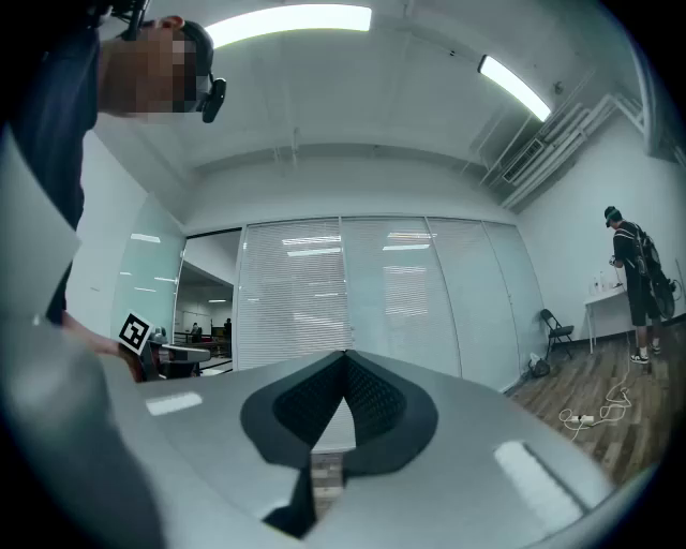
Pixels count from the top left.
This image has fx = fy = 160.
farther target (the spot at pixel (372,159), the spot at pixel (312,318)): spot at pixel (372,159)
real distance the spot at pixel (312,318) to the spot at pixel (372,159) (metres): 2.6
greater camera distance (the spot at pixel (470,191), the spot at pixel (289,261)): spot at pixel (470,191)
